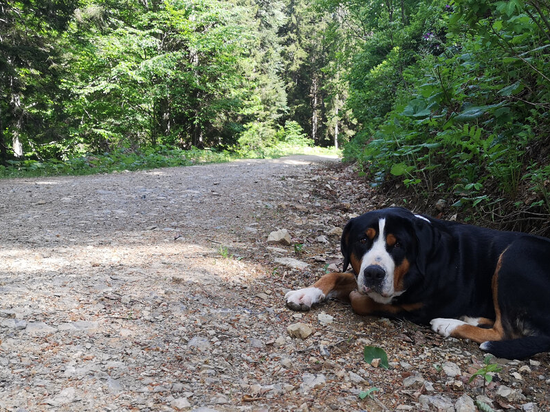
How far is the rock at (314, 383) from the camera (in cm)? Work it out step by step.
Opposite edges: (300, 384), (325, 384)
Actual span ≈ 12.9 cm
Span in the image = 325 - 300 = 25 px
Focal length ≈ 440 px
Depth = focal length · actual span / span in the image = 440 · 12.9 / 25 = 227.0 cm
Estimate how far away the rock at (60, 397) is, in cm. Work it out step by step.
Opposite edges: (44, 401), (75, 393)
Actual span ≈ 13.8 cm
Span in the image = √((75 - 44)² + (401 - 393)²) = 32 px
Depth = focal length · actual span / span in the image = 440 · 13.8 / 32 = 189.8 cm
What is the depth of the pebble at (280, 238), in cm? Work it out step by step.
Opposite edges: (266, 240), (291, 240)
Actual span ≈ 27.4 cm
Span in the image = 291 - 266 = 25 px
Depth = focal length · actual span / span in the image = 440 · 27.4 / 25 = 482.2 cm
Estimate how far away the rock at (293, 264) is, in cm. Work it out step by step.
Opposite edges: (275, 257), (307, 268)
Actual span ≈ 33.1 cm
Span in the image = √((307 - 275)² + (268 - 257)²) = 34 px
Depth = focal length · actual span / span in the image = 440 · 33.1 / 34 = 428.4 cm
